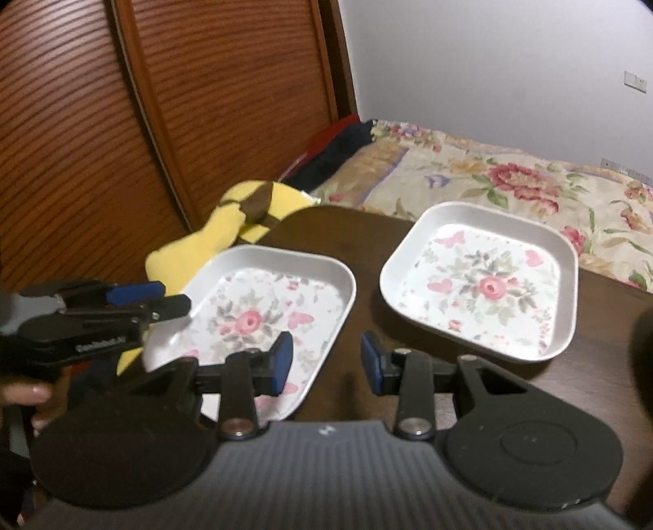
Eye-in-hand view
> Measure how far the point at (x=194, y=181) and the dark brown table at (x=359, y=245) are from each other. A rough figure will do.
60 centimeters
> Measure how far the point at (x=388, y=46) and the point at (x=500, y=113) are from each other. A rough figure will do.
85 centimeters
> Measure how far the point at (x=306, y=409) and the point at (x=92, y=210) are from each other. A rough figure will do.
66 centimeters
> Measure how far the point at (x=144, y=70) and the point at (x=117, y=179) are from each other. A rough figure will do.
26 centimeters
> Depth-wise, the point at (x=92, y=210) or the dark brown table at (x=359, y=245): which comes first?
the dark brown table at (x=359, y=245)
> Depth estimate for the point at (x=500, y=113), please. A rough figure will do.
148 centimeters
